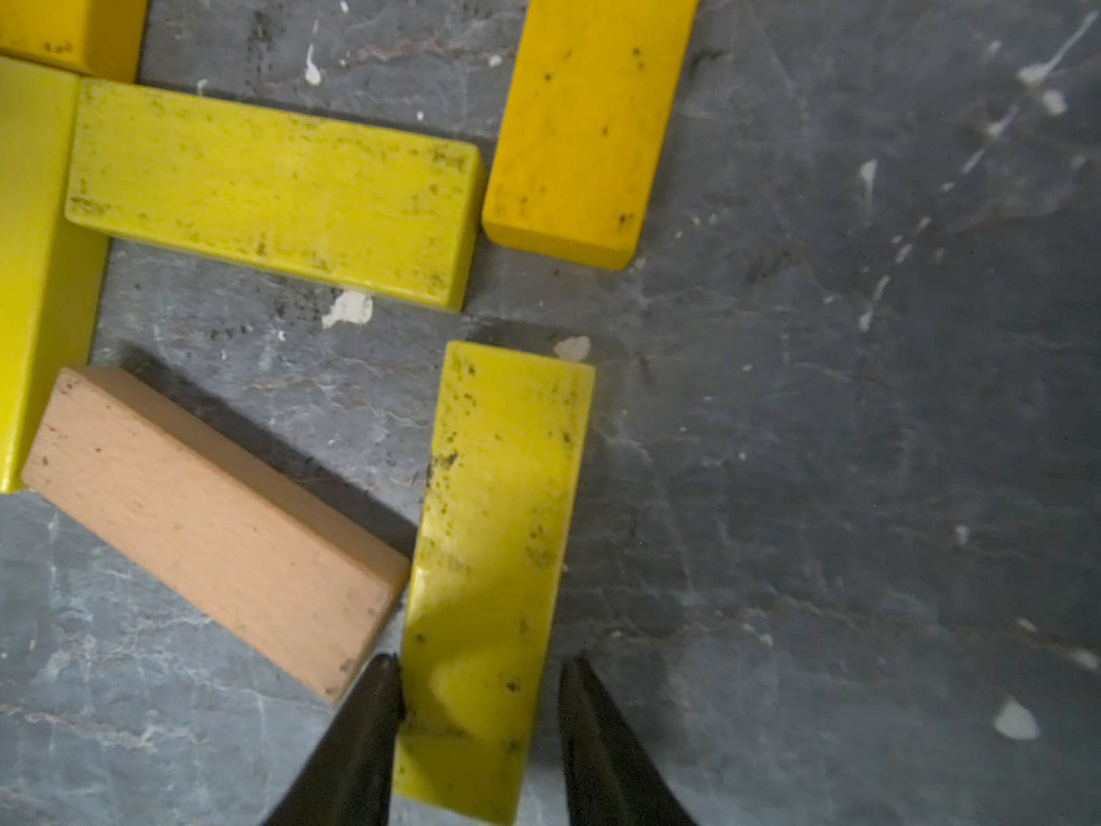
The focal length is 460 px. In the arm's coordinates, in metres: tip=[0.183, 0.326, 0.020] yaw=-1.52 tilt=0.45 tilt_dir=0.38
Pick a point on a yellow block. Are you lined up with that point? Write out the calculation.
Yellow block: at (512, 400)
Going straight down, the gripper lands at: (489, 677)
Offset right in the image ≈ 0.005 m
Offset up in the image ≈ 0.053 m
Image right, in the arm's axes = (cos(yaw), sin(yaw)) = (cos(-1.52), sin(-1.52)) = (0.051, -0.999)
Image up, in the arm's axes = (-sin(yaw), cos(yaw)) = (0.999, 0.051)
Move = offset right * image right + offset up * image up = 0.005 * (0.051, -0.999) + 0.053 * (0.999, 0.051) = (0.053, -0.002) m
New position = tip + move = (0.183, 0.326) + (0.053, -0.002) = (0.236, 0.324) m
Distance to move = sqrt(0.053^2 + (-0.002)^2) = 0.053 m
Lined up (within 0.02 m)? 0.053 >= 0.02, so no
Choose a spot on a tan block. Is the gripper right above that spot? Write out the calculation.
Tan block: at (215, 523)
Going straight down, the gripper lands at: (489, 677)
Offset right in the image ≈ -0.059 m
Offset up in the image ≈ 0.028 m
Image right, in the arm's axes = (cos(yaw), sin(yaw)) = (cos(-1.52), sin(-1.52)) = (0.051, -0.999)
Image up, in the arm's axes = (-sin(yaw), cos(yaw)) = (0.999, 0.051)
Move = offset right * image right + offset up * image up = -0.059 * (0.051, -0.999) + 0.028 * (0.999, 0.051) = (0.025, 0.060) m
New position = tip + move = (0.183, 0.326) + (0.025, 0.060) = (0.208, 0.386) m
Distance to move = sqrt(0.025^2 + 0.060^2) = 0.065 m
Lined up (within 0.02 m)? 0.065 >= 0.02, so no
